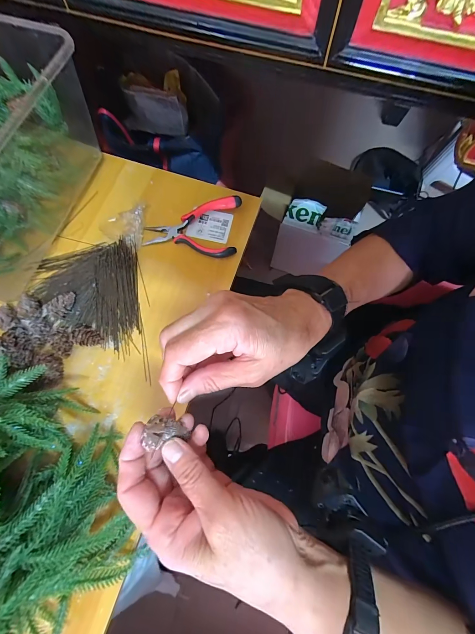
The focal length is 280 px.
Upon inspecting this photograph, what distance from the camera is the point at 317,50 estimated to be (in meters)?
0.269

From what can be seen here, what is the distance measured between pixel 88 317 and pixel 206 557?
11.30 inches

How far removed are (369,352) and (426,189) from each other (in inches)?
40.84

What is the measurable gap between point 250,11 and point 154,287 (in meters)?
0.293

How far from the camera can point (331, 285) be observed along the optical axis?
23.2 cm

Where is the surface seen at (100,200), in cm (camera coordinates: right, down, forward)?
(-19.9, -16.8, 40.0)

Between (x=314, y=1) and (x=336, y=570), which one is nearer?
(x=336, y=570)

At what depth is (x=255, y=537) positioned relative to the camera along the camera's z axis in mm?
156

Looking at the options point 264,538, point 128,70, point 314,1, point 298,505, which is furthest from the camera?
point 128,70

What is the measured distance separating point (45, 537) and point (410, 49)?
20.77 inches

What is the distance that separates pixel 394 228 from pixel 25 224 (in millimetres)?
455

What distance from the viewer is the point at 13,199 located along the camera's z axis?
35.8 cm

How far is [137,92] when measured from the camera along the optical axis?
1.878 feet

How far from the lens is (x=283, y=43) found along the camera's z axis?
271 mm

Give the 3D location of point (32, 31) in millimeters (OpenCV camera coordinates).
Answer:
(-220, -305, 295)

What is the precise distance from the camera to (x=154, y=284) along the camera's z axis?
1.188 ft

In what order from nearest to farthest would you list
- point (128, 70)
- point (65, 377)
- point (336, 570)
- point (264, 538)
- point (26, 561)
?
point (264, 538) → point (336, 570) → point (26, 561) → point (65, 377) → point (128, 70)

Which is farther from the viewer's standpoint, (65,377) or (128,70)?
(128,70)

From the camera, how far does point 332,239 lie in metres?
0.691

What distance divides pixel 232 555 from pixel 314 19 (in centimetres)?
42.3

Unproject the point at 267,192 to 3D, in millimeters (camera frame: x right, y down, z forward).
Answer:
(76, -317, 700)

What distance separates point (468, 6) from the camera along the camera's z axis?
219 millimetres

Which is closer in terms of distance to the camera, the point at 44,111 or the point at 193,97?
the point at 44,111
